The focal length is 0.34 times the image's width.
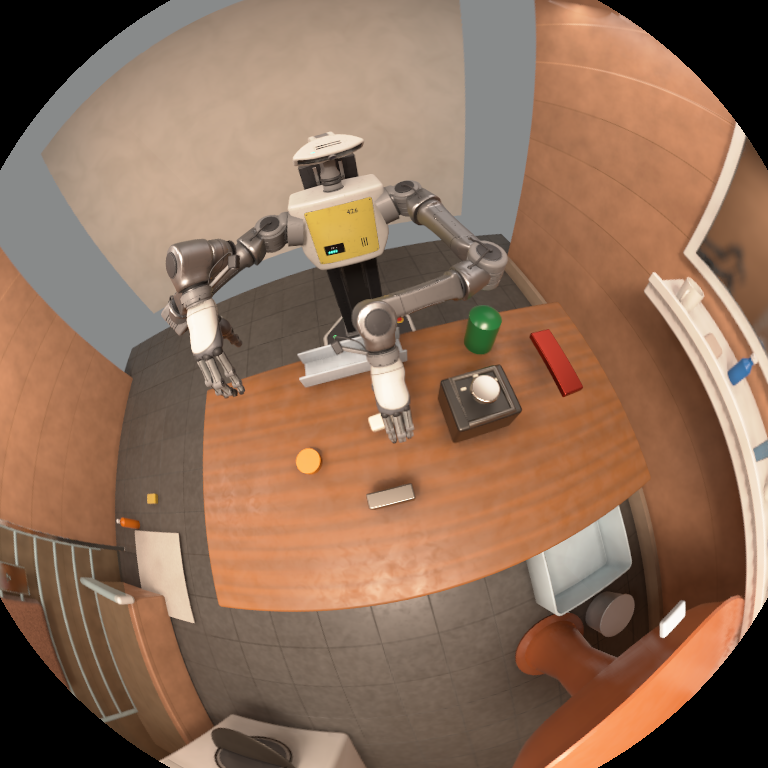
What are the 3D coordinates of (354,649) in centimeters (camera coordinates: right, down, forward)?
(-15.6, 140.2, 88.9)

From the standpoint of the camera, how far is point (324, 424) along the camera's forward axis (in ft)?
2.20

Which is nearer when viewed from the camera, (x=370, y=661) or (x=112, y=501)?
(x=370, y=661)

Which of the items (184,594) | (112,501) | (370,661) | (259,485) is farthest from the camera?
(112,501)

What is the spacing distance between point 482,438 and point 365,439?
28.8 cm

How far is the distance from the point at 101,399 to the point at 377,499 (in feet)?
9.43

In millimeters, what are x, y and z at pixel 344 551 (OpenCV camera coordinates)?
(-90, 381, 516)

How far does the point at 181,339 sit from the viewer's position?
2.12 metres

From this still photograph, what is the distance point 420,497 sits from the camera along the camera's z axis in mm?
561

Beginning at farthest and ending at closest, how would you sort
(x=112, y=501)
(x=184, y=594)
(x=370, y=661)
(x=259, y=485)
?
(x=112, y=501)
(x=184, y=594)
(x=370, y=661)
(x=259, y=485)

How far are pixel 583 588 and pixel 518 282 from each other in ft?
7.20

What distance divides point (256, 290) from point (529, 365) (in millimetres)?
2443

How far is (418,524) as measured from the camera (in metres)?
0.53

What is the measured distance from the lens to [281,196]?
196.8 centimetres

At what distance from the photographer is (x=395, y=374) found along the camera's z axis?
1.678 ft

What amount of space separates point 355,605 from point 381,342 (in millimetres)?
578

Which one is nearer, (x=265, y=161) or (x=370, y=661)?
(x=370, y=661)

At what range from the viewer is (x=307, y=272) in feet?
7.46

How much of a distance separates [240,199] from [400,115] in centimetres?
168.1

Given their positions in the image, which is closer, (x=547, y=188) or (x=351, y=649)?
(x=351, y=649)

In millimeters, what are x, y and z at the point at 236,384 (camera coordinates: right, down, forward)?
(-273, 1, 439)

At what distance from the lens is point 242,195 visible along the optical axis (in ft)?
5.96

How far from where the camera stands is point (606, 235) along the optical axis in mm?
896
